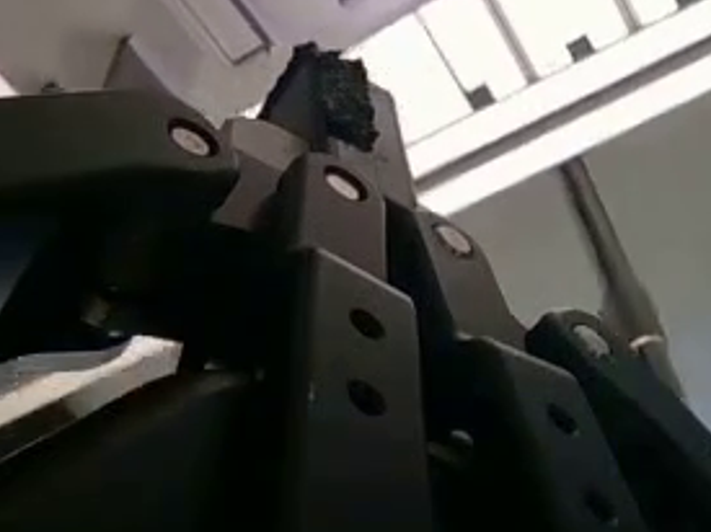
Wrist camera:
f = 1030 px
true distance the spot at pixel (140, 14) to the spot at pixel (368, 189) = 0.24 meters.
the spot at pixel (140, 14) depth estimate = 0.34 meters.
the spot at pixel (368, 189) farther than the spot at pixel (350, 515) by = 0.05 meters.
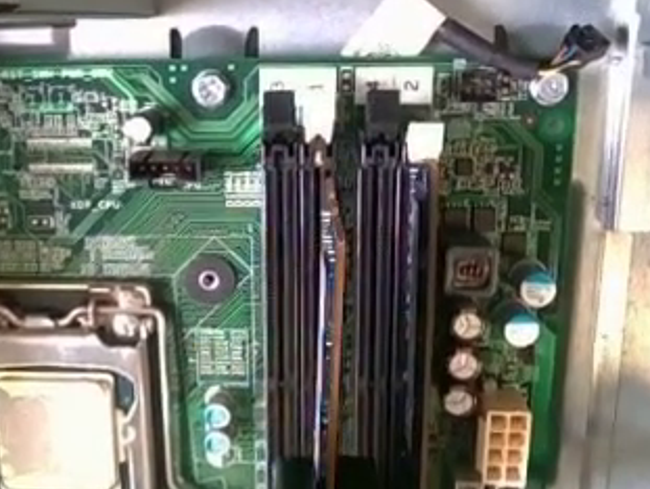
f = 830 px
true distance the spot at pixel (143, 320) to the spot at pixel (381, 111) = 0.07 meters.
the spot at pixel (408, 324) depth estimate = 0.18 meters.
